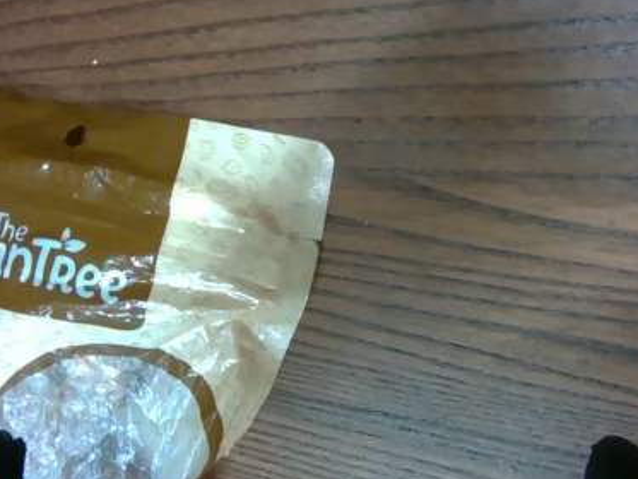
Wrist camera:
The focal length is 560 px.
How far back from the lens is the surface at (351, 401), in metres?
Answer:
0.172 metres
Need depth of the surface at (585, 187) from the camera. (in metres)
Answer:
0.138 metres
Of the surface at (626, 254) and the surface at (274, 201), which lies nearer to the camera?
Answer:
the surface at (626, 254)
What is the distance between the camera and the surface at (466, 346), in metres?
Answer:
0.157 metres
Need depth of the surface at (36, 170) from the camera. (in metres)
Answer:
0.165 metres
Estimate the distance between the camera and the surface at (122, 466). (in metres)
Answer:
0.171 metres
